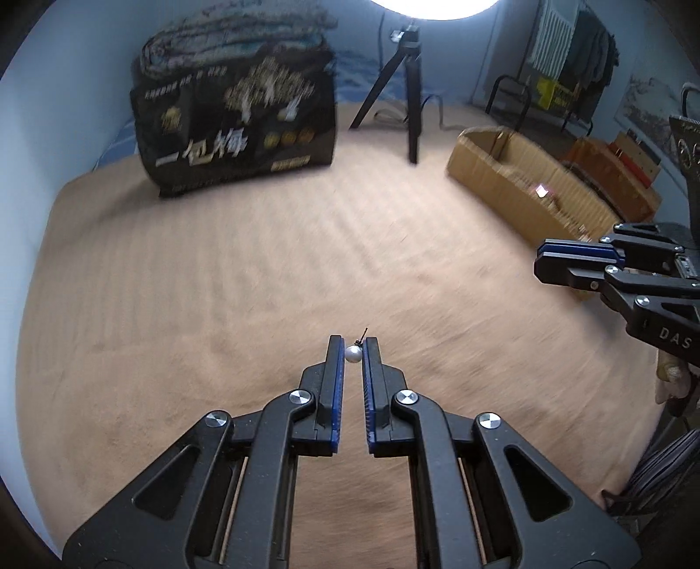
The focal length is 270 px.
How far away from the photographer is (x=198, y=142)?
23.9cm

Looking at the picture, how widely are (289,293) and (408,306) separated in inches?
3.77

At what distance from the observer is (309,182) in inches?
11.70

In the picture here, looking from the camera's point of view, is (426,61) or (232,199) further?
(426,61)

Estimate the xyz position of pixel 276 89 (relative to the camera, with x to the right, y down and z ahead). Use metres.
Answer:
(-0.081, -0.203, 0.232)

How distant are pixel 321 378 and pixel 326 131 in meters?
0.28

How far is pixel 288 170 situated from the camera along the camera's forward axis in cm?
30.9

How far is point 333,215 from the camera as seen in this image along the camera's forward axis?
0.27m

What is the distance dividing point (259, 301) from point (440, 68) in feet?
6.76

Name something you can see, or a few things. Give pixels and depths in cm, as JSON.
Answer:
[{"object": "black bag", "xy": [236, 127], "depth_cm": 24.7}, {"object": "tripod", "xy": [414, 89], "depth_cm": 29.5}, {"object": "tan blanket", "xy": [219, 307], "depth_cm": 19.6}]

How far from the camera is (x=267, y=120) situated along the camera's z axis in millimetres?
254

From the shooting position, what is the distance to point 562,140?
168.6 centimetres

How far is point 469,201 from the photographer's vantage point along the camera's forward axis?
1.002 ft

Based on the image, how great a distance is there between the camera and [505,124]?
1489 millimetres

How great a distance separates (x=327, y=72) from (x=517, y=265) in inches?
11.71

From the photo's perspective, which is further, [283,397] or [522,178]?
[522,178]

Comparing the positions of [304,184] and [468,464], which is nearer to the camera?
[468,464]

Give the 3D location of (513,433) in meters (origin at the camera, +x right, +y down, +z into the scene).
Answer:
(0.047, 0.045, 0.057)
